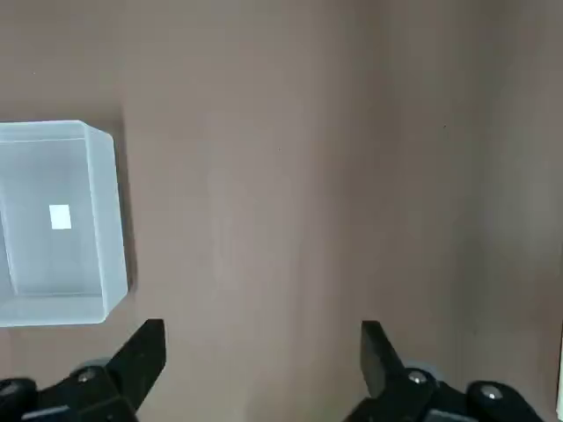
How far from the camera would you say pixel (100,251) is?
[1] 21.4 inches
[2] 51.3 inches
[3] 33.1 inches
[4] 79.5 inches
1
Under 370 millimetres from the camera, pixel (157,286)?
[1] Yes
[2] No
2
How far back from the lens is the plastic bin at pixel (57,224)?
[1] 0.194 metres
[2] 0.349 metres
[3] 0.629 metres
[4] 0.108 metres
3
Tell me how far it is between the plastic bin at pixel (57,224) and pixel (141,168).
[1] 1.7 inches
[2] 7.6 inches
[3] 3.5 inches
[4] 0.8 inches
2
